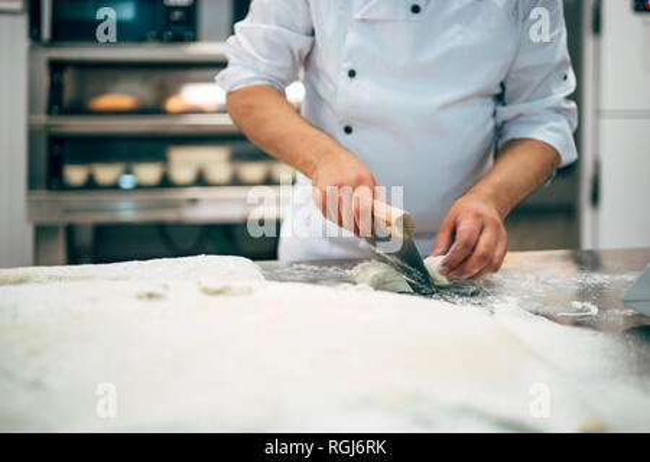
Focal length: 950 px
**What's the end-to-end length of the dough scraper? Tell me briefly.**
It comes to about 0.16 m.

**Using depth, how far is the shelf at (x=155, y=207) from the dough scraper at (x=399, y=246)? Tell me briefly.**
The distance is about 1.37 m.

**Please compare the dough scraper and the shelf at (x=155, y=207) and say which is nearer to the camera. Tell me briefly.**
The dough scraper is nearer the lens.

